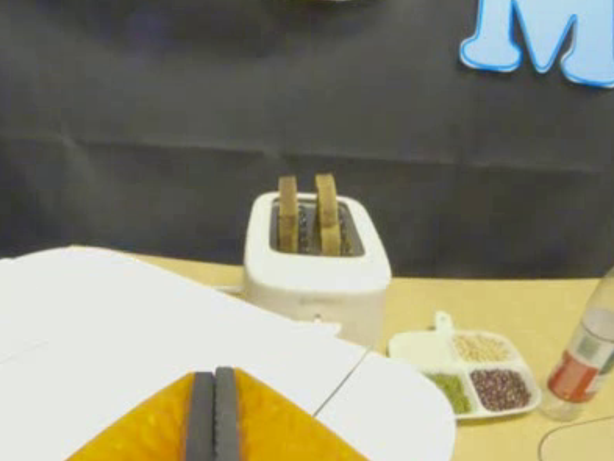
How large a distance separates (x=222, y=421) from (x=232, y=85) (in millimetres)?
705

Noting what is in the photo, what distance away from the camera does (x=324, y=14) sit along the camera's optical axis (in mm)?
713

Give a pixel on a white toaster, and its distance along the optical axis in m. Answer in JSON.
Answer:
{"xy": [317, 264], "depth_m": 0.449}

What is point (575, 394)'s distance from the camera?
0.45 meters

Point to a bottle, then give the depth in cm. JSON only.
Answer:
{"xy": [602, 324], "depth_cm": 42.2}

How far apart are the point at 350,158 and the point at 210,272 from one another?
30.5 centimetres

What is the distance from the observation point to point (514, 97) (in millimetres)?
767

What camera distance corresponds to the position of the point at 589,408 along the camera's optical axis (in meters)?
0.48

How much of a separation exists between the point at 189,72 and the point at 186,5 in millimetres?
125

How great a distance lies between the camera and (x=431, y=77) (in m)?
0.76

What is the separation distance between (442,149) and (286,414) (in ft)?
2.40

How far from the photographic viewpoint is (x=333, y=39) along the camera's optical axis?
2.391 feet

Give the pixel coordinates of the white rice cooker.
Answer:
[24, 363]

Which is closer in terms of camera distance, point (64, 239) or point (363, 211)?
point (363, 211)

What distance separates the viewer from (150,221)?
2.695 ft

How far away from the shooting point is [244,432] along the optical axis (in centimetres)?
12.1

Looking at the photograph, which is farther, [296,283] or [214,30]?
[214,30]

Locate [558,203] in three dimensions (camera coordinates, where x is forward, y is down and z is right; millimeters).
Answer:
(831, -37, 462)

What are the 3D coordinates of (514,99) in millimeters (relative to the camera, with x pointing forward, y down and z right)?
(768, -233, 361)

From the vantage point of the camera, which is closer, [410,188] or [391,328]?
[391,328]
